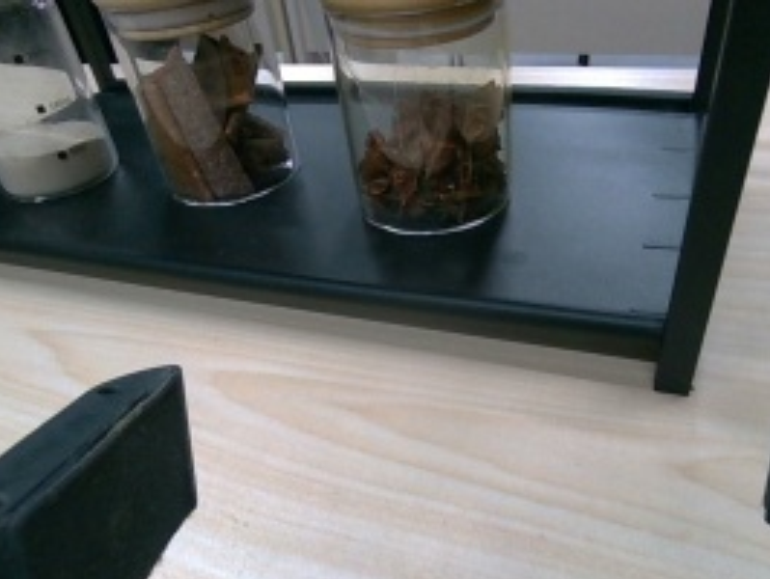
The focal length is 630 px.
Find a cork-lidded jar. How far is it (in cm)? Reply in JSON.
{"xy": [421, 50], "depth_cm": 20.4}
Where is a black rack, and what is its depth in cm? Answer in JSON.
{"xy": [589, 273], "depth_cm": 21.5}
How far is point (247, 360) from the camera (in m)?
0.21
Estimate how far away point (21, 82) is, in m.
0.27
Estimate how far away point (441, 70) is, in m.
0.21
